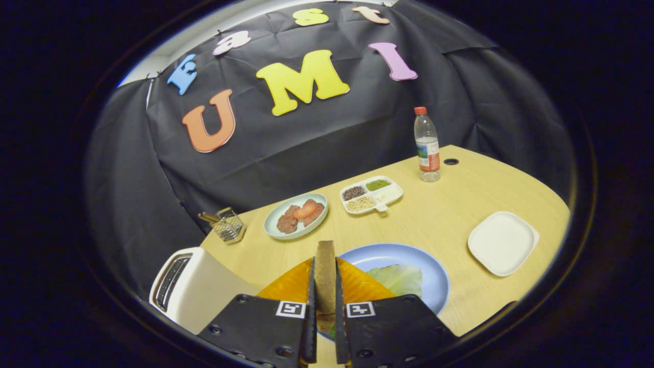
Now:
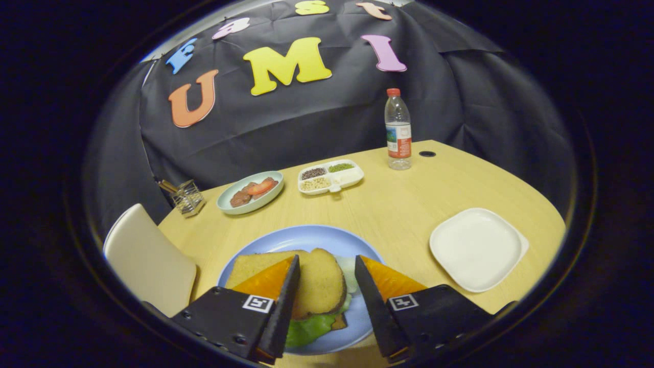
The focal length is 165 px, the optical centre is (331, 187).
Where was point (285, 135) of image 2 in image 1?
[315, 154]
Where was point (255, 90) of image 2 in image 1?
[276, 110]
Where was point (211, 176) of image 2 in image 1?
[244, 199]
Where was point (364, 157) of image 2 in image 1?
[395, 171]
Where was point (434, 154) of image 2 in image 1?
[457, 161]
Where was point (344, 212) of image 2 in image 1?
[394, 228]
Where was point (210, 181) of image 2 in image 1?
[243, 204]
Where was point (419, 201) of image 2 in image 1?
[454, 210]
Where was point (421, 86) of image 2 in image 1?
[432, 91]
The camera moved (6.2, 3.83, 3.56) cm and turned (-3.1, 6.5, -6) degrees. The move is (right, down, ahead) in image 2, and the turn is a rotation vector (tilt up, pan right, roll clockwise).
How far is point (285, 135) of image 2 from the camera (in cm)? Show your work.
Match in image 1: (315, 154)
Lens distortion: too large to triangulate
Depth by eye: about 64.1 cm
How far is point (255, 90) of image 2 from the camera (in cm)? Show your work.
Match in image 1: (276, 110)
Lens distortion: too large to triangulate
Depth by eye: about 53.0 cm
